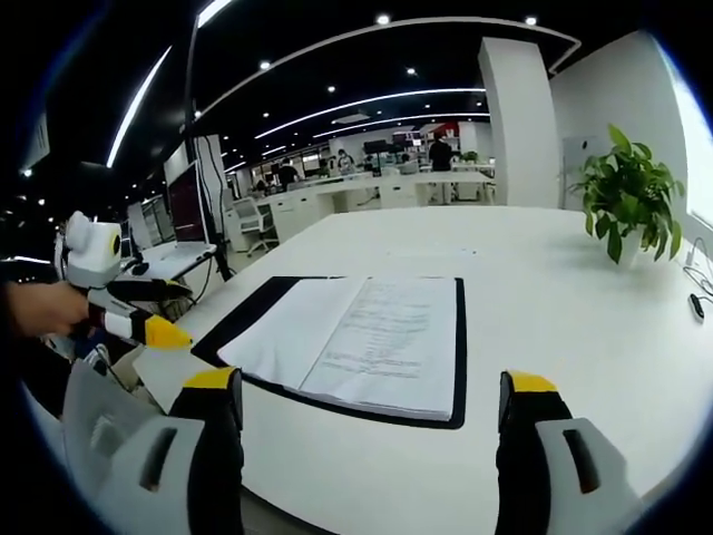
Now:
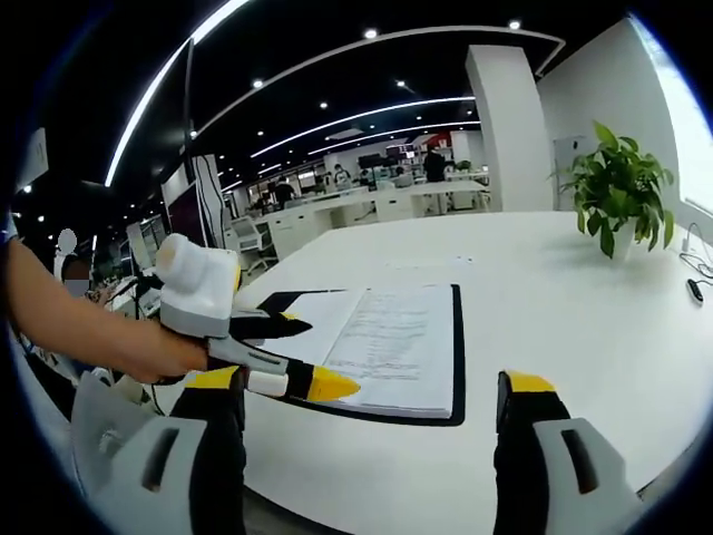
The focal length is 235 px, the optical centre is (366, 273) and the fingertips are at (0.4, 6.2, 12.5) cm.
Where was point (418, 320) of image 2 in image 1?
[420, 314]
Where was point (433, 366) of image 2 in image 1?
[434, 364]
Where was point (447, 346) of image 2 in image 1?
[449, 342]
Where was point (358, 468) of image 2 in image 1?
[356, 468]
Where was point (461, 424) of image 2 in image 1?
[460, 427]
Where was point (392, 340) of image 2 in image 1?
[393, 334]
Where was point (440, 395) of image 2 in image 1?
[440, 395]
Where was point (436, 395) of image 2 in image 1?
[435, 396]
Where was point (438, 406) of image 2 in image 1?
[437, 408]
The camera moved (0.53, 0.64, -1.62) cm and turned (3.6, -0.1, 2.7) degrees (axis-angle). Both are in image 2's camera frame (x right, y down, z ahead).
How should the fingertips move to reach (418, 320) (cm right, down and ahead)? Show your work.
Match in image 1: (420, 314)
Lens distortion: small
Without the rotation = (420, 314) rotated by (-3.6, 0.1, -2.7) degrees = (423, 327)
Disparity in y = 327 − 320 = 7 px, too small to triangulate
Depth ≈ 37.8 cm
Right of the camera ≈ 8.6 cm
Down from the camera ≈ 7.8 cm
Offset = (right, down, depth) − fingertips = (8.6, 7.8, 37.8) − (0.4, 6.2, 12.5) = (8.2, 1.6, 25.3) cm
Would closing now pinch that exact spot? no
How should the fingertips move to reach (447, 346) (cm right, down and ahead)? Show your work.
Match in image 1: (449, 342)
Lens distortion: small
Without the rotation = (449, 342) rotated by (-3.6, 0.1, -2.7) degrees = (455, 354)
Disparity in x = 455 − 447 = 8 px, too small to triangulate
Depth ≈ 30.5 cm
Right of the camera ≈ 11.4 cm
Down from the camera ≈ 10.2 cm
Offset = (right, down, depth) − fingertips = (11.4, 10.2, 30.5) − (0.4, 6.2, 12.5) = (11.0, 4.0, 18.0) cm
Would closing now pinch that exact spot? no
